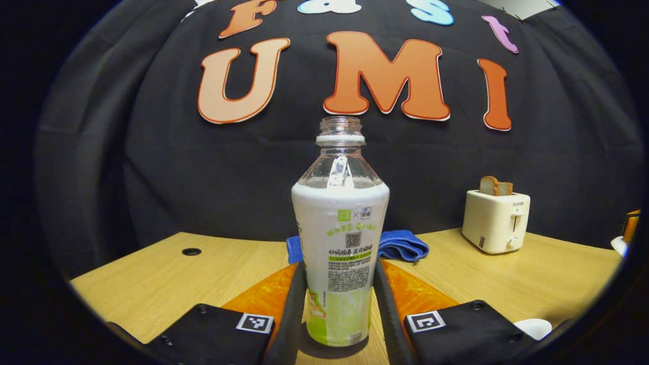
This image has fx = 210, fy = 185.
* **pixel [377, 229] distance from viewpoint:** 10.3cm
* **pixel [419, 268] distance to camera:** 35.9cm
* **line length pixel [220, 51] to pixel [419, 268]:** 91.0cm
